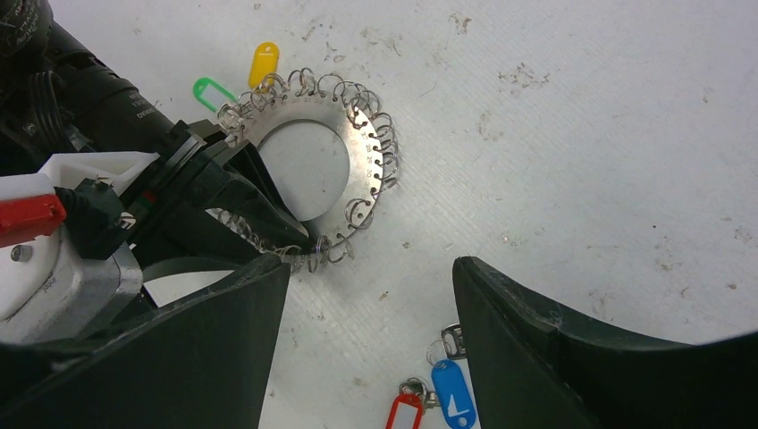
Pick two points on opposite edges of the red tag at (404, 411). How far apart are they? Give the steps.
Real span ≈ 2.3 cm
Edges: (391, 411), (422, 411)
Apparent span = 422 − 391 = 31 px
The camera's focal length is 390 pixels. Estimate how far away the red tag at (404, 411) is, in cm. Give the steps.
Distance from the camera = focal length × real span ÷ apparent span = 390 × 2.3 ÷ 31 = 28.9 cm
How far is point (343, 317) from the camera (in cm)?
29.9
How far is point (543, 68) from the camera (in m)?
0.301
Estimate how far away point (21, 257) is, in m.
0.120
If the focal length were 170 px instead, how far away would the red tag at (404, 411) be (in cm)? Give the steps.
Distance from the camera = focal length × real span ÷ apparent span = 170 × 2.3 ÷ 31 = 12.6 cm
